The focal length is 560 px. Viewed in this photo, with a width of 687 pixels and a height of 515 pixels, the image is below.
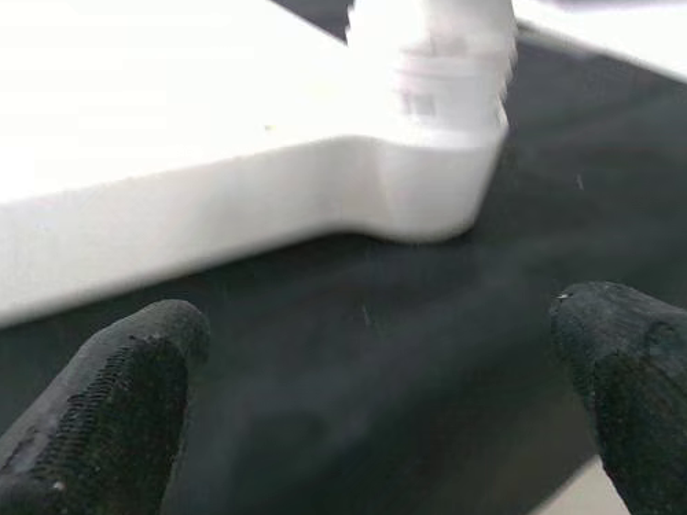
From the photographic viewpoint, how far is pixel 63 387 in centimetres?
6.9

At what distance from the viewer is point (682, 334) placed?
73 millimetres

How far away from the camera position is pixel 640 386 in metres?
0.07

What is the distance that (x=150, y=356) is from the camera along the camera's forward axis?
7.9cm

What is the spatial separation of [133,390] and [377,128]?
14.1 cm

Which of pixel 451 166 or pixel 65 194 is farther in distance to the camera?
pixel 451 166

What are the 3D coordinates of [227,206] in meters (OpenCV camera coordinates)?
(-0.036, -0.016, 0.175)

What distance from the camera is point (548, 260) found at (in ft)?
0.72

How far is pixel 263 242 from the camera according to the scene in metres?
0.19

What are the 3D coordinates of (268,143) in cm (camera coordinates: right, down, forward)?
(-2.3, -3.5, 17.3)

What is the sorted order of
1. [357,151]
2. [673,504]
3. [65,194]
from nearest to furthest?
[673,504]
[65,194]
[357,151]

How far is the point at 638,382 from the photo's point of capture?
0.242ft

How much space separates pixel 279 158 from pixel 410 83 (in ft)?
0.18

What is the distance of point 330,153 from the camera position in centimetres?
18.5

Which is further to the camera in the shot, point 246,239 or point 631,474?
point 246,239

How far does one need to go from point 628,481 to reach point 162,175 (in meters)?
0.13

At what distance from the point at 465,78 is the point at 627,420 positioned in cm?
14.0

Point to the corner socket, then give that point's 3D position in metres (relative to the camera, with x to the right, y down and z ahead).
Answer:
(432, 176), at (0.032, -0.029, 0.200)
